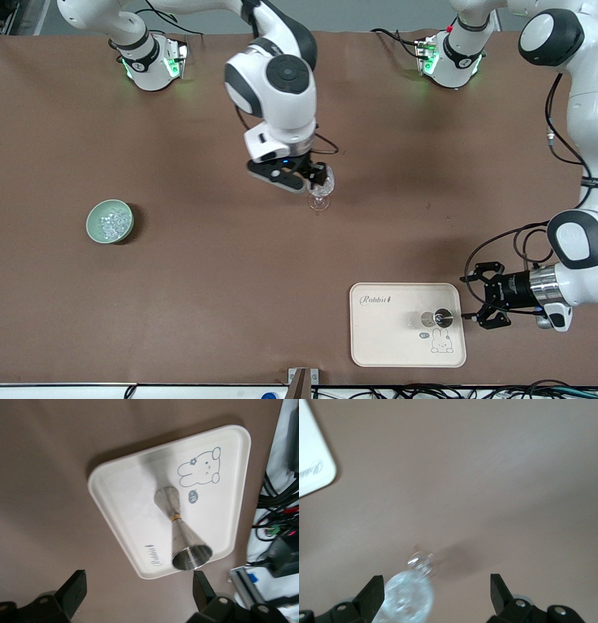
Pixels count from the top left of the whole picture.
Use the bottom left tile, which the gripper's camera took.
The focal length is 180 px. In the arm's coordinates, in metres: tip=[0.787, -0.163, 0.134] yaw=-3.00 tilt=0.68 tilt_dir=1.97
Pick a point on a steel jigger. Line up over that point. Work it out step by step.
Steel jigger: pixel (180, 535)
Spot straight below the gripper: (123, 493)
Gap right in the picture ≈ 0.056 m
Gap up in the picture ≈ -0.004 m
Picture right, in the arm's axes = (cos(yaw), sin(yaw)) = (cos(-3.00), sin(-3.00)) = (-0.990, -0.141)
Picture up, in the arm's axes = (-sin(yaw), cos(yaw)) = (0.141, -0.990)
Move = gap right · picture right + gap up · picture up = 0.056 · (-0.990, -0.141) + (-0.004) · (0.141, -0.990) = (-0.056, -0.004) m
New position = tip + move = (0.787, -0.163) + (-0.056, -0.004) = (0.731, -0.167) m
Distance to move = √((-0.056)² + (-0.004)²) = 0.056 m
Lined up already (within 0.02 m)? 0.056 ≥ 0.02, so no
